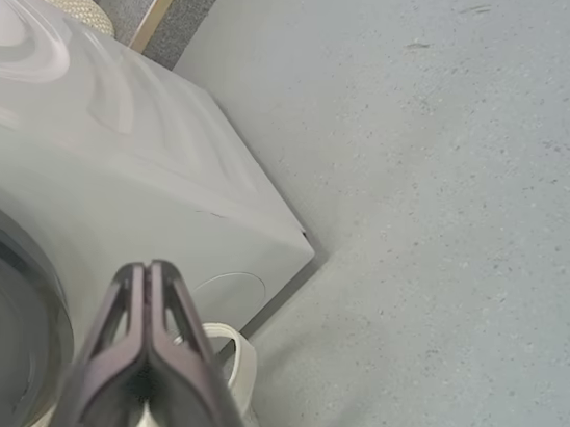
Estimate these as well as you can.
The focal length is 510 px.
distance camera to the spot at (154, 18) ... 35.3 inches.
the spot at (305, 42) distance from lens ... 29.5 inches.
viewer distance to the spot at (504, 239) ... 20.1 inches.
the spot at (466, 135) range from camera ... 22.1 inches.
sensor-to-spot at (407, 327) distance ... 21.4 inches.
depth to the spot at (340, 79) ... 27.1 inches.
depth reading for the spot at (31, 264) ... 15.9 inches.
